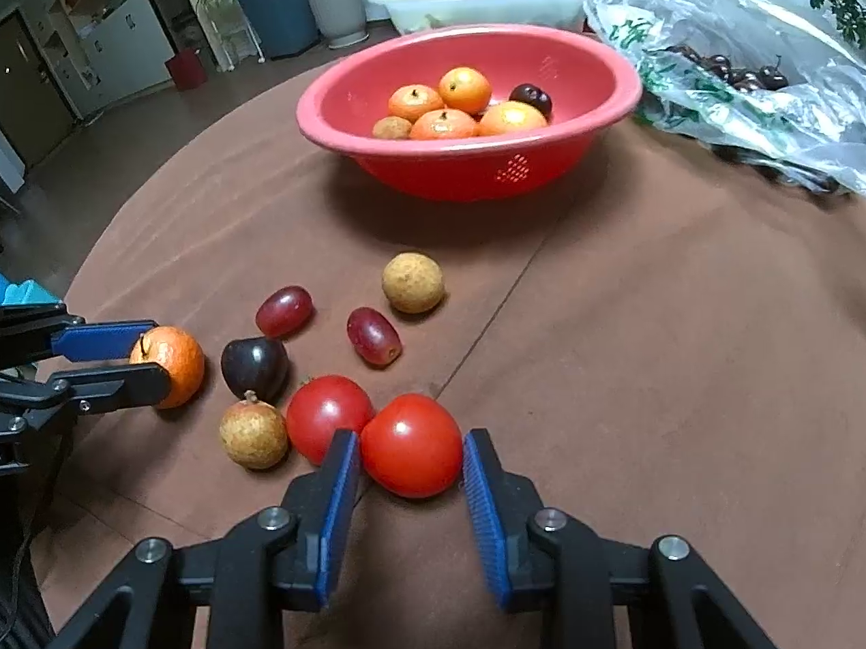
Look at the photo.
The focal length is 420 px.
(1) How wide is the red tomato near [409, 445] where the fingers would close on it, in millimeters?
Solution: Roughly 31 mm
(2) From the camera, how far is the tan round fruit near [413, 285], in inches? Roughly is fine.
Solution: Roughly 7 in
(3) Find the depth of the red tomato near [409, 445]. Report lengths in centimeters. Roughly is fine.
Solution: Roughly 12 cm
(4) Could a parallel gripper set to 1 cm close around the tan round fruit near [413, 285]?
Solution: No
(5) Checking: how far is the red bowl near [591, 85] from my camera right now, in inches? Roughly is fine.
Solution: Roughly 8 in
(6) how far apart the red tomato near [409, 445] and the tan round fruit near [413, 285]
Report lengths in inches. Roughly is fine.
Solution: Roughly 3 in
